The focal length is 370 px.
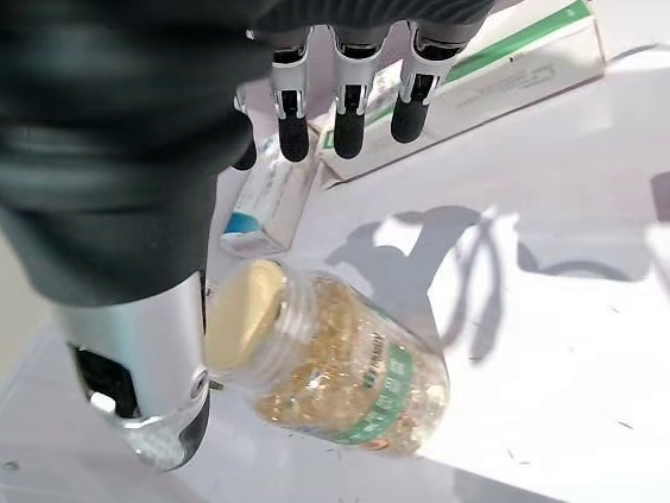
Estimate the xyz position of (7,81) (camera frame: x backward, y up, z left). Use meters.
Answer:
(-0.041, 0.020, 0.038)

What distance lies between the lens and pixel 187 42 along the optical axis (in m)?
0.05

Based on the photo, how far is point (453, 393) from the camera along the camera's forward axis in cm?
15.7

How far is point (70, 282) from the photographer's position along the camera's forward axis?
0.191 ft

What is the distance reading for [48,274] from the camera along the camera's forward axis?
5.8 centimetres

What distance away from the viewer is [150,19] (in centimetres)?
4.2

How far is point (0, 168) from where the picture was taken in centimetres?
4.6

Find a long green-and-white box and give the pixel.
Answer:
[510,54]

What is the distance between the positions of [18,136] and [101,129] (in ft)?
0.04

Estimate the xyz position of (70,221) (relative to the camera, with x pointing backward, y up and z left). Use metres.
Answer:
(-0.052, 0.004, 0.039)

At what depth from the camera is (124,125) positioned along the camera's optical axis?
0.05 meters

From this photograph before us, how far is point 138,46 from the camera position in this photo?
1.68 inches
